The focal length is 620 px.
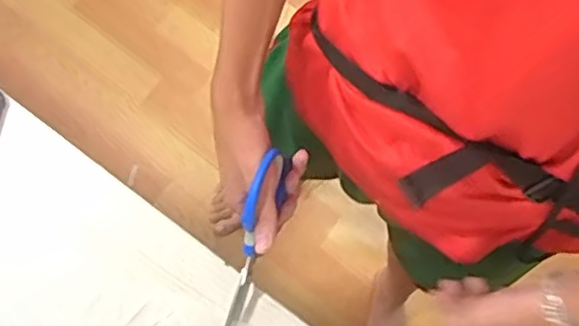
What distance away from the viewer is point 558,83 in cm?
34.1

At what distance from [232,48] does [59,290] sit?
0.891ft

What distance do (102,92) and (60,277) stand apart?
2.966 feet

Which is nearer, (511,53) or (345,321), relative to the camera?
(511,53)

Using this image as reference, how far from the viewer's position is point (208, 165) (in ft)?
4.59

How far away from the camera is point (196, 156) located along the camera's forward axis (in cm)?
140.5

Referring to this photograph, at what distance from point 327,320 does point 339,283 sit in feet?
0.26

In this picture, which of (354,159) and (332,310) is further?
(332,310)

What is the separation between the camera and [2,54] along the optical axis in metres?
1.38

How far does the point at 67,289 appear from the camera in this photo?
553mm

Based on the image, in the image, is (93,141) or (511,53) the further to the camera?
(93,141)

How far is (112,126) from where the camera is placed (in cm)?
139.0

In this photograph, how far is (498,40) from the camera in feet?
1.17

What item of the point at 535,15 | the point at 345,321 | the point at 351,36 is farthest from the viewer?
the point at 345,321

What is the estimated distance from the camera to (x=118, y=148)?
1382 mm

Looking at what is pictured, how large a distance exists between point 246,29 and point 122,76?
995 millimetres

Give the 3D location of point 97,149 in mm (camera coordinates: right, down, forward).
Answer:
(-432, -30, 1370)

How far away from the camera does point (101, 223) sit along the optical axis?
575mm

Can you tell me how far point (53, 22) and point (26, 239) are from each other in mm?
1007

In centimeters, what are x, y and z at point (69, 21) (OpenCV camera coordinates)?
(-52.2, -33.6, 143.3)

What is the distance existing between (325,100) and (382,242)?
0.86 metres

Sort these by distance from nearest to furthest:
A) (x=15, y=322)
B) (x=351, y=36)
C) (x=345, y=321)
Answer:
(x=351, y=36) → (x=15, y=322) → (x=345, y=321)

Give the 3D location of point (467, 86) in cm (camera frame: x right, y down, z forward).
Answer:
(10.6, -4.6, 39.0)
